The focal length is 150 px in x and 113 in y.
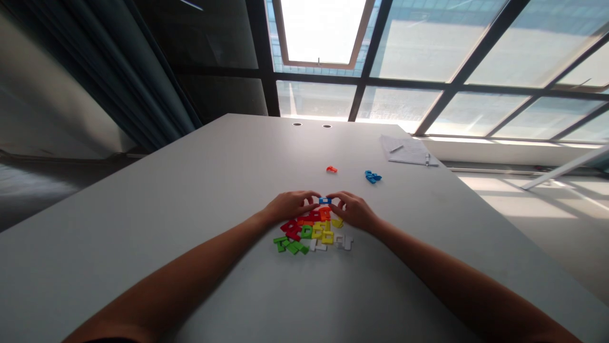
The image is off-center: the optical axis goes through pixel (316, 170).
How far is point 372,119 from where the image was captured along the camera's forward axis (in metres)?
1.58

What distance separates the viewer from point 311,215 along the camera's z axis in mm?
392

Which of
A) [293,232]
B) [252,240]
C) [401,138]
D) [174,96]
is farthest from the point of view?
[174,96]

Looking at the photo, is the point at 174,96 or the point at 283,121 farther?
the point at 174,96

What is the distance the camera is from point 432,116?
1532mm

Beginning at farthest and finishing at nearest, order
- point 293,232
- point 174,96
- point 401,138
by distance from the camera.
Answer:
1. point 174,96
2. point 401,138
3. point 293,232

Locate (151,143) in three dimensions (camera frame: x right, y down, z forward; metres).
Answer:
(-1.758, -0.388, 1.583)

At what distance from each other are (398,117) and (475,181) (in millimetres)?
1133

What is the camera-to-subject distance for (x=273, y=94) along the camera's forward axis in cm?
137.1

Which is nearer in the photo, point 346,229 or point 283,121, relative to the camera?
point 346,229

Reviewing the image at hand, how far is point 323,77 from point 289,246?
5.162 feet

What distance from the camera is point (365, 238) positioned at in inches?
13.74

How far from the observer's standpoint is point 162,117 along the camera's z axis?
132.5 centimetres

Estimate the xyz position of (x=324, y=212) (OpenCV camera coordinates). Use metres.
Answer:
(0.021, 0.148, 0.407)

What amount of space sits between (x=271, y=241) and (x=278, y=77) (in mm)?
1558

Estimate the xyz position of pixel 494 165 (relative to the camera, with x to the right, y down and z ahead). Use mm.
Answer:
(2269, -91, 1898)

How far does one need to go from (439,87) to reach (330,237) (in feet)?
6.30

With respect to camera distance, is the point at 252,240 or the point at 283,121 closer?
the point at 252,240

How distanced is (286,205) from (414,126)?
1928 mm

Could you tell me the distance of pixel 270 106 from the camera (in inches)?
58.65

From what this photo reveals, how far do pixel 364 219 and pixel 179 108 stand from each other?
1889mm

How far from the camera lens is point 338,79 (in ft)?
4.12

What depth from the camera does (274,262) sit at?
30.1 centimetres
